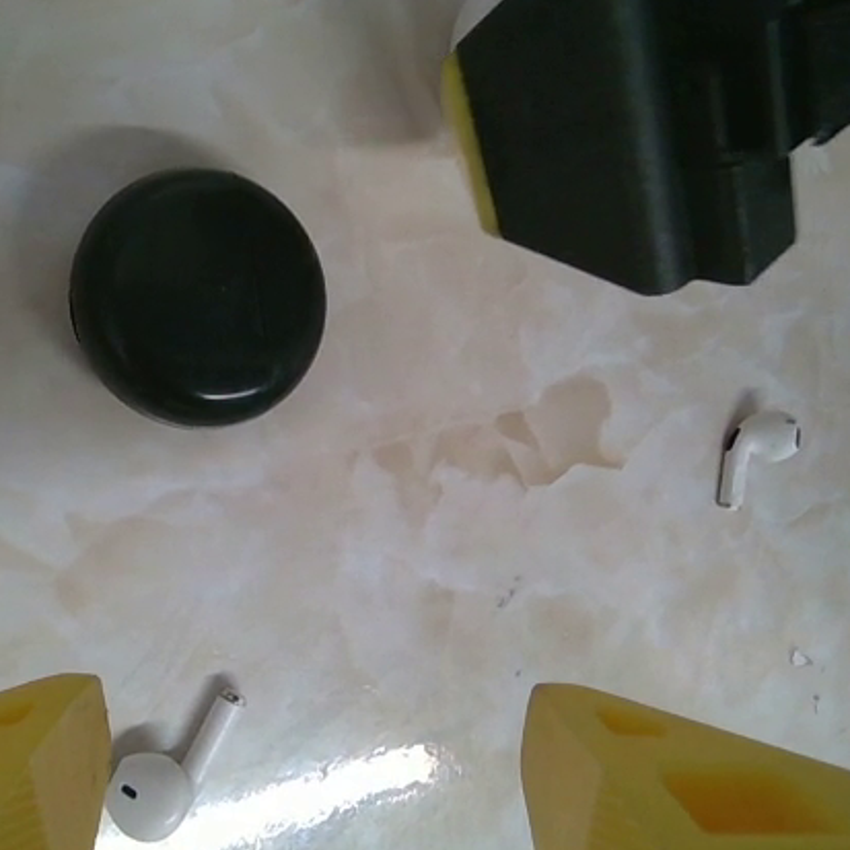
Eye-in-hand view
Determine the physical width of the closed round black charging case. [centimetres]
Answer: About 4.9 cm across.
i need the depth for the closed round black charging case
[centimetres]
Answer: That's 14.7 cm.
